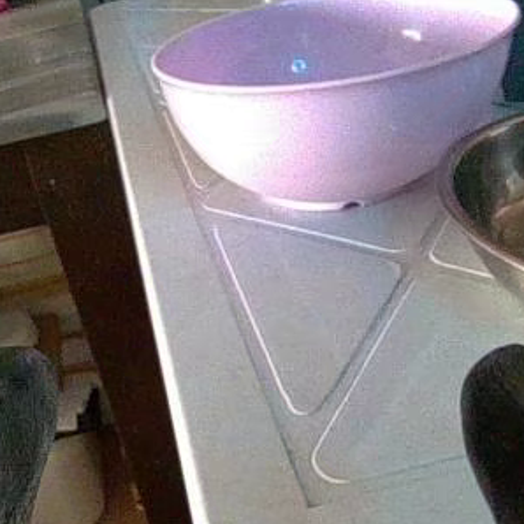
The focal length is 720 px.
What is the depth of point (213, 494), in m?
0.191
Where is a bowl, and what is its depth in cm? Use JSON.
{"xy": [320, 101], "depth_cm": 23.2}
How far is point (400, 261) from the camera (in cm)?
26.0
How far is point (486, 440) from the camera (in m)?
0.095
